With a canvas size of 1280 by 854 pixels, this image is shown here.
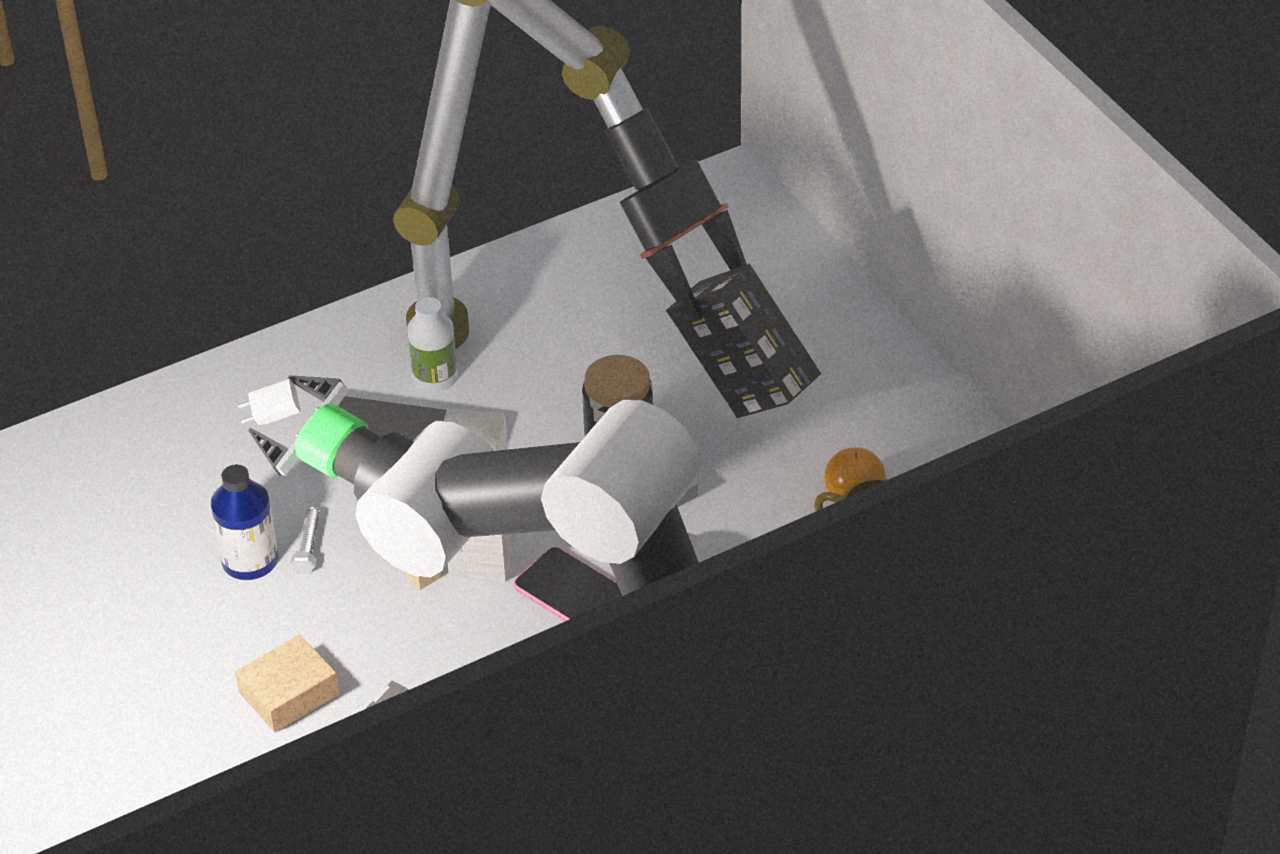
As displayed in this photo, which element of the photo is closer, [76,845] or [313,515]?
[76,845]

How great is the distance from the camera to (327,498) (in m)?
3.341

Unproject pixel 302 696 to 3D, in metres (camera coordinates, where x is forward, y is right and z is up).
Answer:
(3.098, -0.359, -0.287)

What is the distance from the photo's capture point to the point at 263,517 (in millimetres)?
3203

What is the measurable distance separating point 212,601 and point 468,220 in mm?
1771

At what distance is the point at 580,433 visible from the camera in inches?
134.08

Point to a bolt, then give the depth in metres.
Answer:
(306, 545), 3.265 metres

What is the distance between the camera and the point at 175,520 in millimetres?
3322

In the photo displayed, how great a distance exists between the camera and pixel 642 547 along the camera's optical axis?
9.094 feet

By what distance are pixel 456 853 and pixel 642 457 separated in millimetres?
415

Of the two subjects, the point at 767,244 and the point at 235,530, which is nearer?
the point at 235,530

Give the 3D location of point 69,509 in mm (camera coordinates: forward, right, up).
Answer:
(3338, -653, -94)

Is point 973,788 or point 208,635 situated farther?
point 208,635

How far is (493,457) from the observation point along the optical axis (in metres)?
2.845

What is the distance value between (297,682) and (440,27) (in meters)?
2.393

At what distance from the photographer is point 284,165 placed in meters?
5.020

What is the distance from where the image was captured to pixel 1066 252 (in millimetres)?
3117

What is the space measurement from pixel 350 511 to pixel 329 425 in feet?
1.229

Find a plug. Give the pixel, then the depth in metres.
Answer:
[272, 402], 3.009 metres
